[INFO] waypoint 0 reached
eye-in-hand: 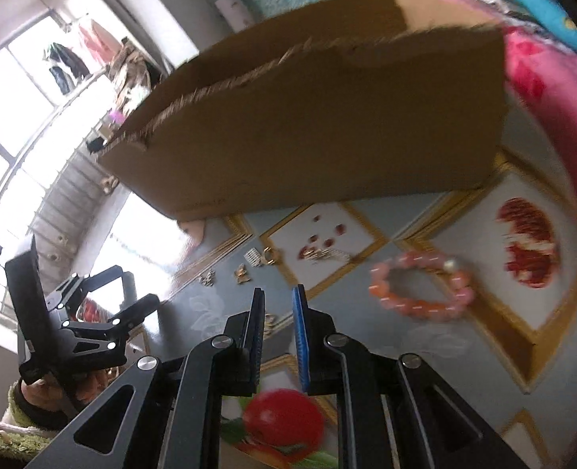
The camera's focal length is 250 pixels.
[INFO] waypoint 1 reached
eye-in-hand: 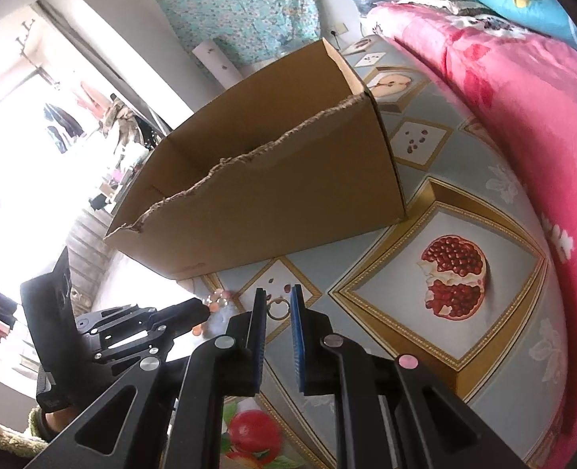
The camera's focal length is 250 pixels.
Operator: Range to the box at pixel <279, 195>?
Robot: about 165 mm
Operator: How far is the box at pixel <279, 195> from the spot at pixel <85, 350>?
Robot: about 196 mm
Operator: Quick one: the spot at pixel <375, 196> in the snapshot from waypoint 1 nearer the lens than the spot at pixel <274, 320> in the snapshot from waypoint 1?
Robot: yes
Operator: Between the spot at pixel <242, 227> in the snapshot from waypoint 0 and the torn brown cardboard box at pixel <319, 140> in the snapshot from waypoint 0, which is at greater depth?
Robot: the spot at pixel <242, 227> in the snapshot from waypoint 0
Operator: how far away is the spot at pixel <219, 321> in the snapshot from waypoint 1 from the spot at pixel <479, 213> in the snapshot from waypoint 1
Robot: about 255 mm
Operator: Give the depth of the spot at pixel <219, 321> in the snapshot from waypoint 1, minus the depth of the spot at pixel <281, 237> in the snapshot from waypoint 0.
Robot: 50 mm
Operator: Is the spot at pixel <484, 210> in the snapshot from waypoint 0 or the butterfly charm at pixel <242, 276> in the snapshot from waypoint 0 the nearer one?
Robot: the spot at pixel <484, 210> in the snapshot from waypoint 0
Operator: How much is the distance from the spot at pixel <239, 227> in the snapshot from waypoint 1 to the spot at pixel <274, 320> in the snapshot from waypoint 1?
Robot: about 84 mm
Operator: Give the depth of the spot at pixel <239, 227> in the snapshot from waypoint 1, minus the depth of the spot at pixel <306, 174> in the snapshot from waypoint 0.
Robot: 41 mm
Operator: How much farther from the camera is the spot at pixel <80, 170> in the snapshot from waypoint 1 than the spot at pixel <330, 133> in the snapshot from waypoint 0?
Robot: 1729 mm
